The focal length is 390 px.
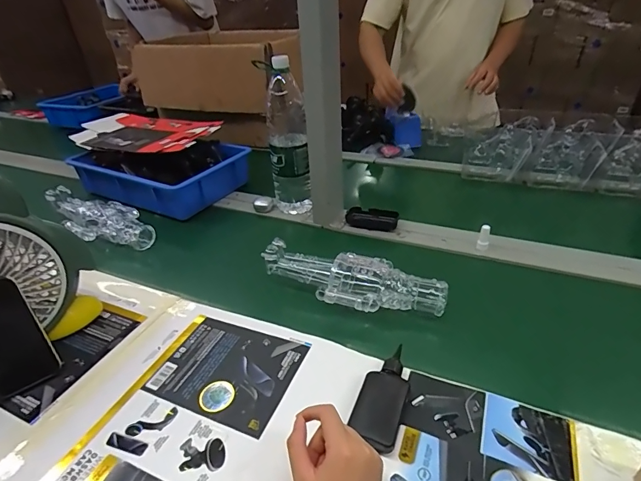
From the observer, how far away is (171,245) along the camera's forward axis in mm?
848

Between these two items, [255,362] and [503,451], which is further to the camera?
[255,362]

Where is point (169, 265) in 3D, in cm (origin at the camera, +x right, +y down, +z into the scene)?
(-32.5, 5.3, 83.5)

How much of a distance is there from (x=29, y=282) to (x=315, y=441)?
1.529 ft

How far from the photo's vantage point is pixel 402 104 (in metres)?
1.057

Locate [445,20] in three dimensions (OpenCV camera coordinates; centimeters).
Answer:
(39.6, -69.5, 122.9)

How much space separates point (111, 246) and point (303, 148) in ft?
1.500

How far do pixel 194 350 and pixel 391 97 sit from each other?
0.849m

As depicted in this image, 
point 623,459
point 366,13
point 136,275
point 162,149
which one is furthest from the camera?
point 366,13

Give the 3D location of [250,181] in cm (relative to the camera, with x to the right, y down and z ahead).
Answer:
(-18.4, -15.6, 101.8)

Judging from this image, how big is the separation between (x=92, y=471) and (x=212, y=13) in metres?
1.573

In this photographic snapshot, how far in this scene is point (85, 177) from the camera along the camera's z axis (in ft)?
3.340

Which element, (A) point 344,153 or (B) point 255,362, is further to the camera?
(A) point 344,153

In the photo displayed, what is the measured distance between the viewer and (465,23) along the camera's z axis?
1.241m

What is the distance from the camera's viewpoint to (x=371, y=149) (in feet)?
3.858

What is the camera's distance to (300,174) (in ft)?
2.750

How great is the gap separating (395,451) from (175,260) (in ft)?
1.978

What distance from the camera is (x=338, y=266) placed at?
63.6 cm

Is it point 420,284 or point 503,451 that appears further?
point 420,284

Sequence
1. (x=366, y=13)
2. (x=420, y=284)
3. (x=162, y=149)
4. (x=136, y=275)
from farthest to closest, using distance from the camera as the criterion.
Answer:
1. (x=366, y=13)
2. (x=162, y=149)
3. (x=136, y=275)
4. (x=420, y=284)

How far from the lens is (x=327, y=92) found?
2.246 feet

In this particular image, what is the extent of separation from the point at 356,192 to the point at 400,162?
0.157 m

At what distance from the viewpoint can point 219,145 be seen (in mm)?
988
